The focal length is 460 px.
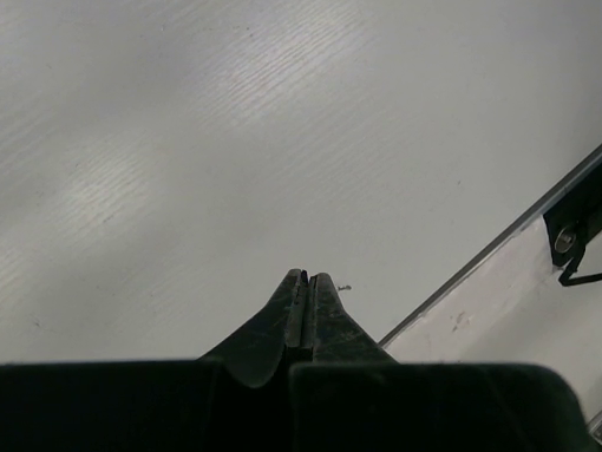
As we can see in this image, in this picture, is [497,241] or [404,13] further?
[497,241]

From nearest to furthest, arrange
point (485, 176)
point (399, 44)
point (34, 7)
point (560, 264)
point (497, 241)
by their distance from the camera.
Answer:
point (34, 7) < point (399, 44) < point (485, 176) < point (497, 241) < point (560, 264)

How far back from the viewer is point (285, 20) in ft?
0.75

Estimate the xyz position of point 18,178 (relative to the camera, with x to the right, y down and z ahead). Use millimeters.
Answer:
(-122, -20, 205)

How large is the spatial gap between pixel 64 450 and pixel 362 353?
0.06 metres

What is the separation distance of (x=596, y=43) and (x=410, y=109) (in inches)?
7.31

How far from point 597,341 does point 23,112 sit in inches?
26.05

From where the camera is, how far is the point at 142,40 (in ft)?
0.67

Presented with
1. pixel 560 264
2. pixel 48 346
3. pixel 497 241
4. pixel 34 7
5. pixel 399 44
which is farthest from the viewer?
pixel 560 264

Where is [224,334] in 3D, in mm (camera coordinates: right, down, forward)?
(-47, 67, 290)

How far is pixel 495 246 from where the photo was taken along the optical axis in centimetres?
38.7

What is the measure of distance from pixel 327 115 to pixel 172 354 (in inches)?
6.57

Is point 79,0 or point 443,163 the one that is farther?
point 443,163

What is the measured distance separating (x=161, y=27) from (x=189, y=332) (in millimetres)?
166

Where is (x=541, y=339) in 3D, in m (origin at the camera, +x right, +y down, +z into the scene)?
(0.267, 0.126, 0.497)

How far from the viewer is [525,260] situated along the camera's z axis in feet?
1.36

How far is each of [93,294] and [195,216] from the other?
0.06 meters

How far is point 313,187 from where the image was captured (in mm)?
276

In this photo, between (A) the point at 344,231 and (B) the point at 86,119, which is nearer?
(B) the point at 86,119

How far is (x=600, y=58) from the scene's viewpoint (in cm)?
35.3

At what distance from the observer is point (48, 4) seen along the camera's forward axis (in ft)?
0.61

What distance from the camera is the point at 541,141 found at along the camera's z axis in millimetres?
359

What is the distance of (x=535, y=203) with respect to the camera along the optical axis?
0.39 metres
